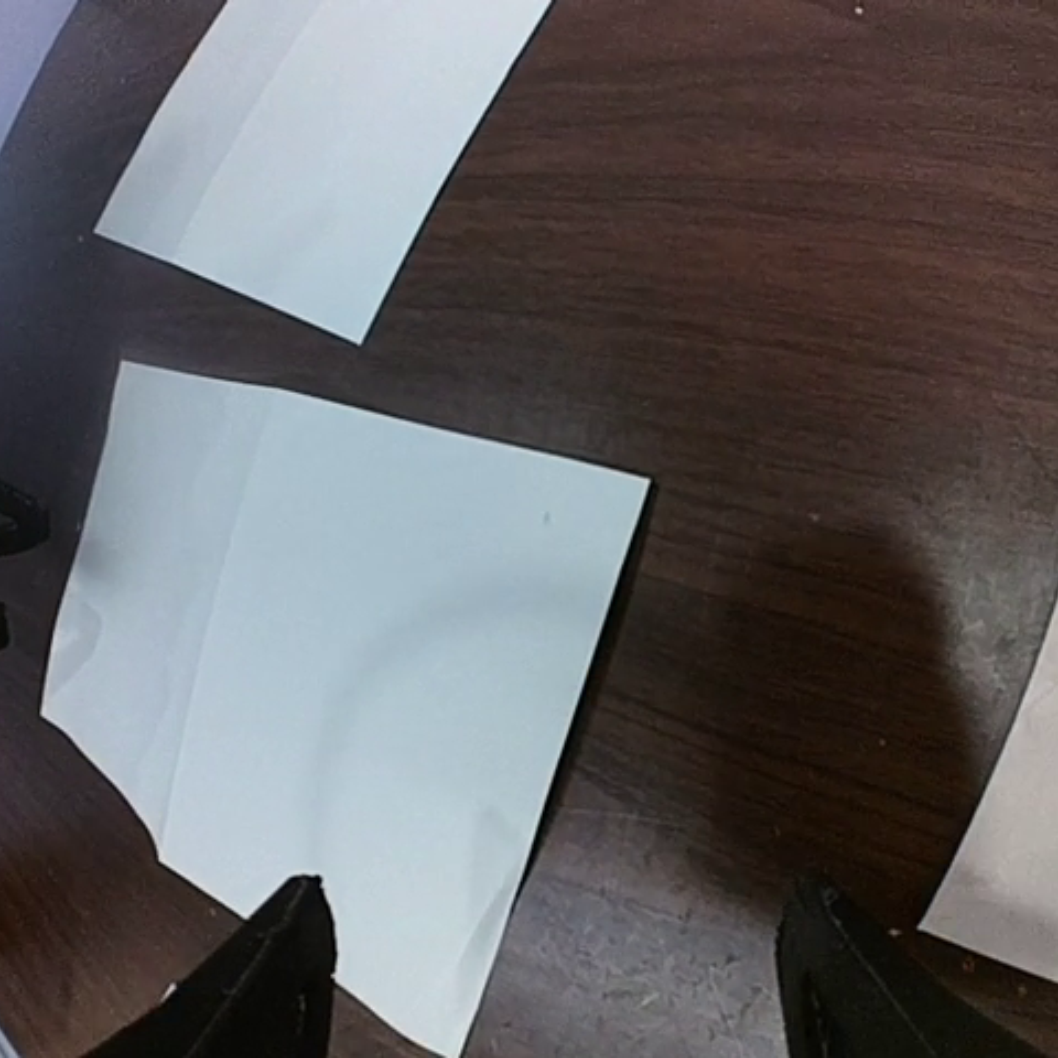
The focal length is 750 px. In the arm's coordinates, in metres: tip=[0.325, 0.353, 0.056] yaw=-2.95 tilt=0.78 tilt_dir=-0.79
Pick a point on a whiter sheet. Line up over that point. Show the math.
Whiter sheet: pixel (336, 611)
Where the gripper would land: (668, 857)
Error right in the image ≈ -0.081 m
Error up in the image ≈ 0.051 m
Image right, in the arm's axes = (cos(yaw), sin(yaw)) = (cos(-2.95), sin(-2.95)) = (-0.982, -0.190)
Image up, in the arm's axes = (-sin(yaw), cos(yaw)) = (0.190, -0.982)
Move = error right · image right + error up · image up = -0.081 · (-0.982, -0.190) + 0.051 · (0.190, -0.982) = (0.089, -0.035) m
Target = tip + move = (0.325, 0.353) + (0.089, -0.035) = (0.414, 0.318) m
Length of the move = √(0.089² + (-0.035)²) = 0.096 m
Already lined up (within 0.02 m)? 0.096 ≥ 0.02, so no
